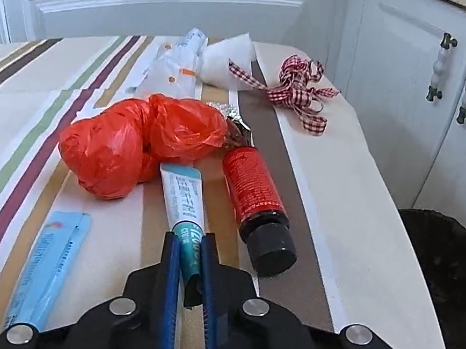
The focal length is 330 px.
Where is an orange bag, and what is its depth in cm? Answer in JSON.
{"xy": [114, 150], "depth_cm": 16.0}
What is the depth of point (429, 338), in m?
0.103
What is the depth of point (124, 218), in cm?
16.8
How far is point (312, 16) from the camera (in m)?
0.702
